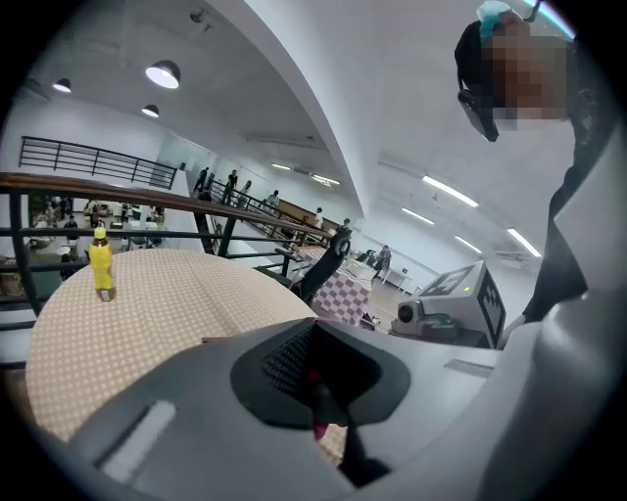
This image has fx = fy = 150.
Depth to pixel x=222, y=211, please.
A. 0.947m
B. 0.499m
A.

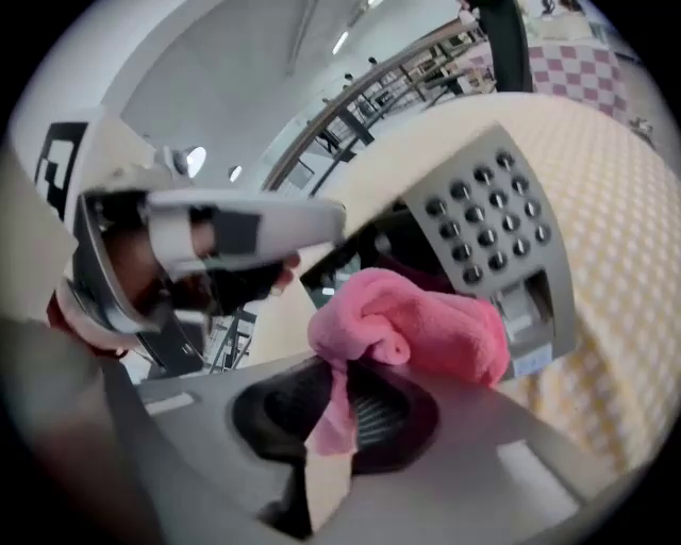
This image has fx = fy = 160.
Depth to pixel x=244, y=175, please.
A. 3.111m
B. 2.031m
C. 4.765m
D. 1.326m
C.

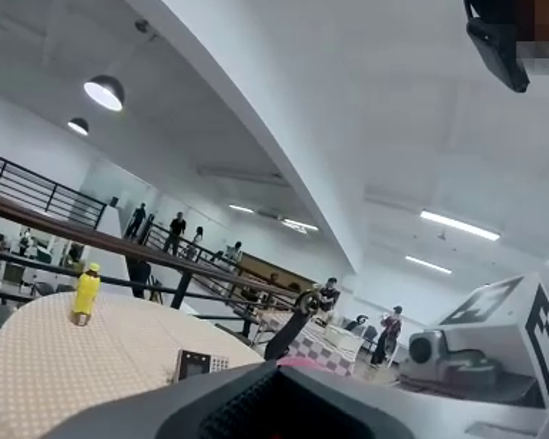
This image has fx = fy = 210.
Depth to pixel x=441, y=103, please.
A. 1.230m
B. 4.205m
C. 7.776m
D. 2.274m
D.

